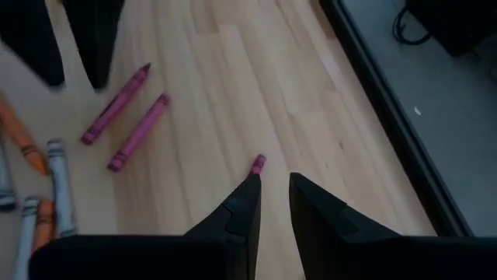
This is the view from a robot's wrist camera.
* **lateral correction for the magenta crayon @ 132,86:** Left.
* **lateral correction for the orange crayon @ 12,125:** Left 185 mm.
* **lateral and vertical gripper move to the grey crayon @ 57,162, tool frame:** Left 150 mm / down 22 mm.
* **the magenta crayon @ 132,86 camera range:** 220 mm.
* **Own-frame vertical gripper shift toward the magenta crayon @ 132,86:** Up.
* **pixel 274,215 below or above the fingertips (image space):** Below.
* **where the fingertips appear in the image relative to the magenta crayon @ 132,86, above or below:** Below.
